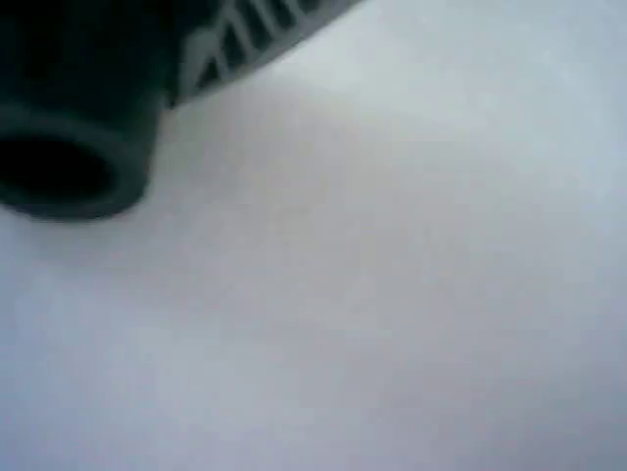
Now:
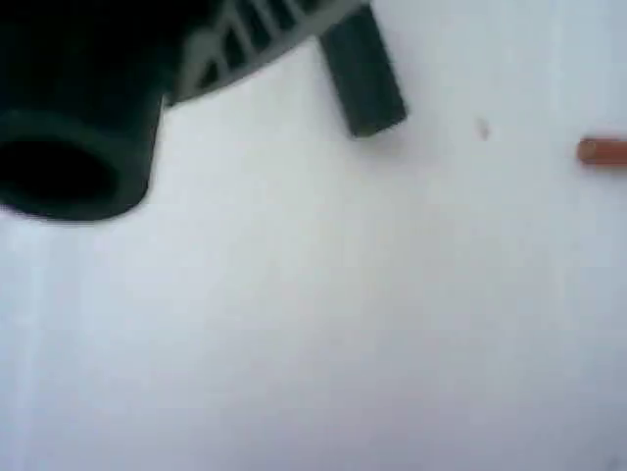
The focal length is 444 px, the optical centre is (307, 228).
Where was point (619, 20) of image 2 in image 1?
out of view
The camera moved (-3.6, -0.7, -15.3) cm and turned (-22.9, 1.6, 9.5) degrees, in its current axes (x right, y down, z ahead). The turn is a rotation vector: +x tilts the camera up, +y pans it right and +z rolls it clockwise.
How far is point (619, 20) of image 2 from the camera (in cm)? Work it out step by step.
Match in image 1: out of view, so can't triangulate
Depth by eye ~ 19.8 cm
